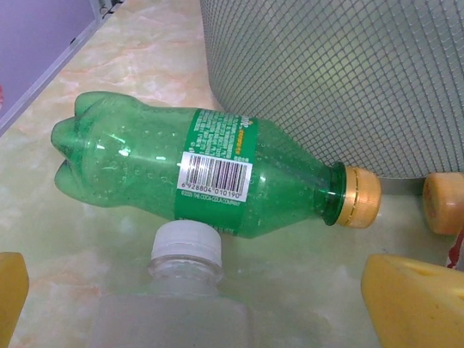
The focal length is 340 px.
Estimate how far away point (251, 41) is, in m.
0.166
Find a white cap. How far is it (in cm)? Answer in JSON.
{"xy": [186, 241], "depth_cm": 14.1}
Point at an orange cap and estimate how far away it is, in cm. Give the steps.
Pixel: (443, 200)
Opposite edges: (443, 173), (443, 235)
Size in pixels = 235 - 173 = 62 px
Actual size ≈ 3.0 cm
Distance = focal length · actual size / size in pixels = 340 · 3.0 / 62 = 16.5 cm
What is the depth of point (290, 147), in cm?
16.4
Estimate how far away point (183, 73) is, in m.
0.294
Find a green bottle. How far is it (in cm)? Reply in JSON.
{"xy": [198, 170], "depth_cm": 14.9}
